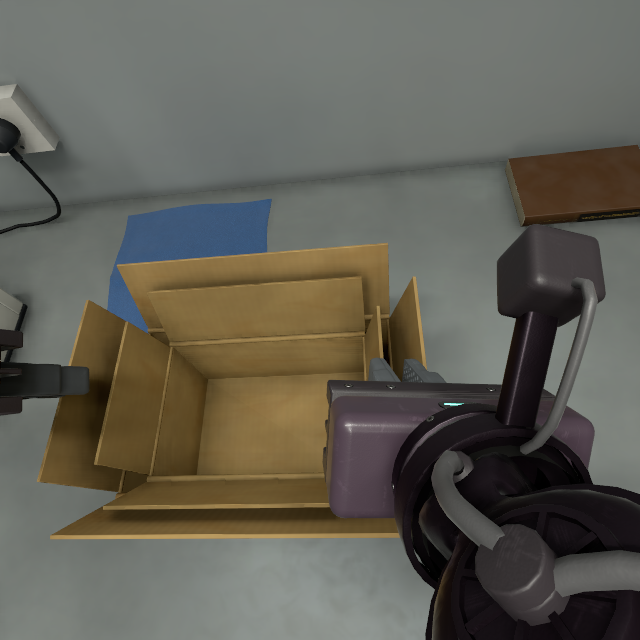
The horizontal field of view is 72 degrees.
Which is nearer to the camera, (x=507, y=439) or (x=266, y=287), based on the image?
(x=507, y=439)

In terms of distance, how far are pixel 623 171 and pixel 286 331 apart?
20.87 inches

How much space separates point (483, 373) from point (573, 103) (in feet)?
1.283

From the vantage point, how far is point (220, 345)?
1.549ft

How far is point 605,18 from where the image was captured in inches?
19.65

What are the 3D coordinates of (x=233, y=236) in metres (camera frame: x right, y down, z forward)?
(-0.133, -0.129, 0.678)

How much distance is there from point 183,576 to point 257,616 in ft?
0.299

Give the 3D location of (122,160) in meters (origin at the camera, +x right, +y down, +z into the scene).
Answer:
(-0.305, -0.246, 0.679)

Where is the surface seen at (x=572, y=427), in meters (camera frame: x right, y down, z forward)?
(0.105, 0.045, 0.183)

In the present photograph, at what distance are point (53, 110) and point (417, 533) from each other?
2.286 ft

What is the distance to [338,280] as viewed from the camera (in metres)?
0.410

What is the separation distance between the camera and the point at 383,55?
0.535 m

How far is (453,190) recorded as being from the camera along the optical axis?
0.664 m

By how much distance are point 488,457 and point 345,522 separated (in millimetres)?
206

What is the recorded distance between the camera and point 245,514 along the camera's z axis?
0.342 metres

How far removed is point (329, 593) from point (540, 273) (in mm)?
438

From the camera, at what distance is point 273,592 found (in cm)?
45.7

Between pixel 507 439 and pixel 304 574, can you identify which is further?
pixel 304 574

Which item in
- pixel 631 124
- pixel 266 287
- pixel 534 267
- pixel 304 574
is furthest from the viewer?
pixel 631 124

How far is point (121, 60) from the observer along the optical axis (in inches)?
21.22

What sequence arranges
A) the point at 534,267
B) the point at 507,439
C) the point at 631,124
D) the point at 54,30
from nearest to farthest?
the point at 534,267, the point at 507,439, the point at 54,30, the point at 631,124

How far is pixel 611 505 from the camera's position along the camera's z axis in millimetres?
97
